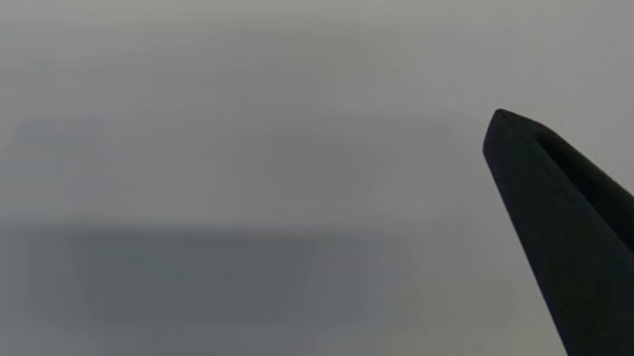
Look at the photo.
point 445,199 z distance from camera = 0.181 metres
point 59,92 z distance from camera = 0.162 metres
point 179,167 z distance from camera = 0.170 metres
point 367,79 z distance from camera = 0.172 metres
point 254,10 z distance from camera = 0.165 metres
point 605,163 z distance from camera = 0.184 metres
